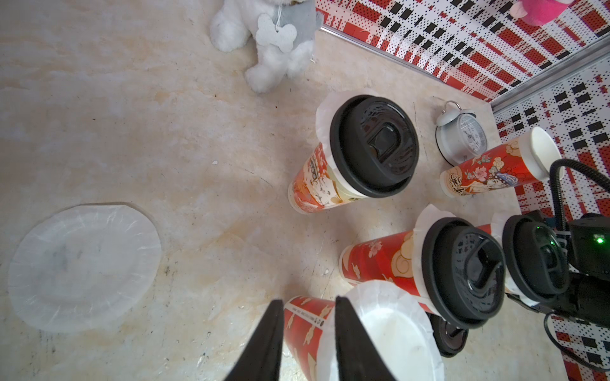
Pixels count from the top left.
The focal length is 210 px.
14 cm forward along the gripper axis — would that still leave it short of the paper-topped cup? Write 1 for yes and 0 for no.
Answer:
0
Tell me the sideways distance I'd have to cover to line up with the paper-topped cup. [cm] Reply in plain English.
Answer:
Maybe 0.4 cm to the left.
